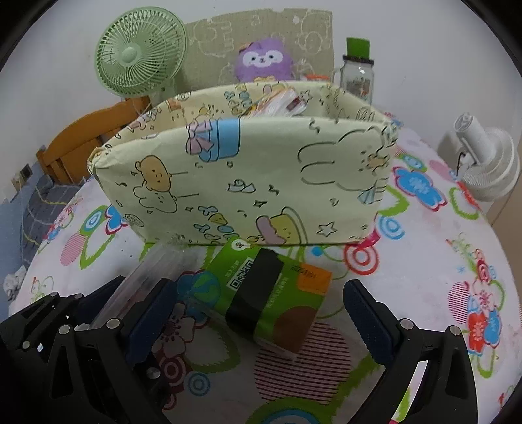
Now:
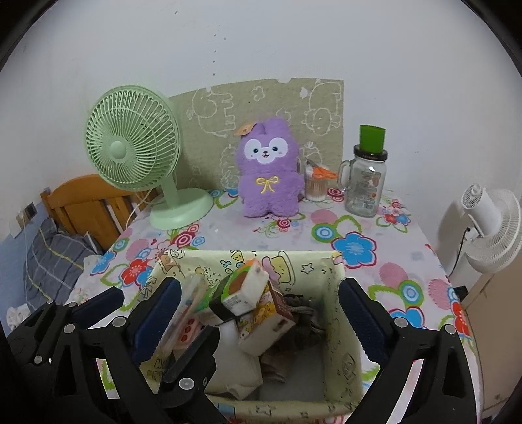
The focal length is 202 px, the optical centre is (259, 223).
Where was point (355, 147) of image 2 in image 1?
[343, 55]
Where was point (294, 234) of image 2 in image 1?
hidden
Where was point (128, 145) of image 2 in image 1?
[138, 49]
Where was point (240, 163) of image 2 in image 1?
[238, 71]
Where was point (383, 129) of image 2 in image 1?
[368, 42]
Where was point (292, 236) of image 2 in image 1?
hidden
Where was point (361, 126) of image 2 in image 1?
[347, 38]
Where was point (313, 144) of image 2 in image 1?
[306, 61]
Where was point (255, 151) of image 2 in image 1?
[253, 59]
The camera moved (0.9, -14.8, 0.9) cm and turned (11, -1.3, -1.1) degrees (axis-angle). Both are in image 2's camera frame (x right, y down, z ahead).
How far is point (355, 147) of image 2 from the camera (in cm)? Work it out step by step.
Match in image 1: (343, 55)
Lens distortion: too large to triangulate
Depth by eye ≈ 34.1 cm
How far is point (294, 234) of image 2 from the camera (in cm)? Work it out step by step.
Match in image 1: hidden, so can't triangulate
Depth by eye ≈ 36.9 cm
